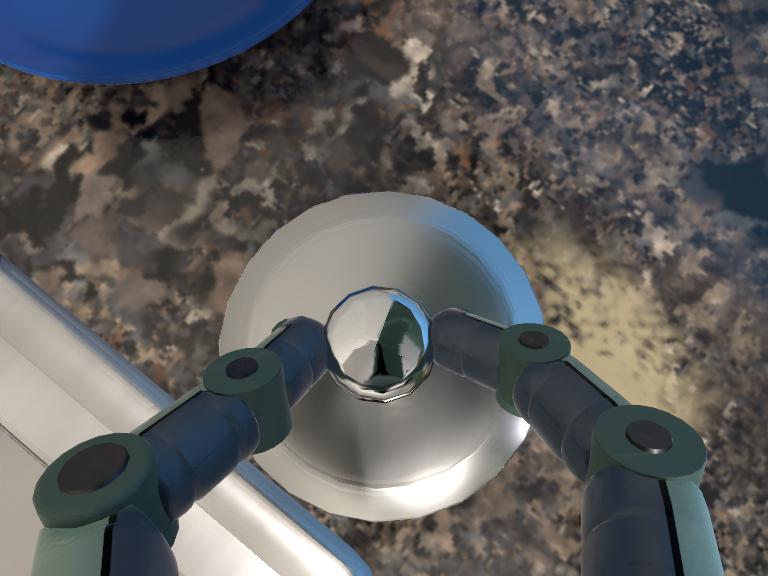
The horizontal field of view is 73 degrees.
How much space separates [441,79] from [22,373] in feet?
0.525

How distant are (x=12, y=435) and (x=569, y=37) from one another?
0.710 ft

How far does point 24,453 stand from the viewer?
323mm

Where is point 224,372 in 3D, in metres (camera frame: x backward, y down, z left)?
(-0.075, 0.012, 0.023)

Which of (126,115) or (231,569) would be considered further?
(126,115)

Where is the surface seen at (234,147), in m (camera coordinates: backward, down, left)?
(-0.169, -0.046, 0.048)

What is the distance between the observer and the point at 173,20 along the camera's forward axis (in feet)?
0.542

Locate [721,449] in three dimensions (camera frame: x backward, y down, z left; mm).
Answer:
(-156, 48, -101)

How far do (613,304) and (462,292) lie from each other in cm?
7.8

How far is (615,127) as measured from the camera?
0.169m

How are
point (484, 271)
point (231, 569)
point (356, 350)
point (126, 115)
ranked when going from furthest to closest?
point (126, 115)
point (231, 569)
point (484, 271)
point (356, 350)

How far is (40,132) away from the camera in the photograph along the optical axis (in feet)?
0.559

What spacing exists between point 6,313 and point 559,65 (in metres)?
0.191

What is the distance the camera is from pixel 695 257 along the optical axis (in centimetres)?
16.3

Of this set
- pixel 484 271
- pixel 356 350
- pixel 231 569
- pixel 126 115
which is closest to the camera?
pixel 356 350

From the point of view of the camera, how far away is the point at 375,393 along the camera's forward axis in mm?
85

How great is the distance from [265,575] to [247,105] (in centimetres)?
14.5

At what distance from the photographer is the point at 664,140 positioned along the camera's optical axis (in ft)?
0.552

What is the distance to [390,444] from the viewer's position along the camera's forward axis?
101 millimetres

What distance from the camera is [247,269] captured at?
0.110 metres

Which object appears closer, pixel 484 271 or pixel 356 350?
pixel 356 350

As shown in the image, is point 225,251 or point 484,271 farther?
point 225,251

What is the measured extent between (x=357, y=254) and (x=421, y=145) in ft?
0.246
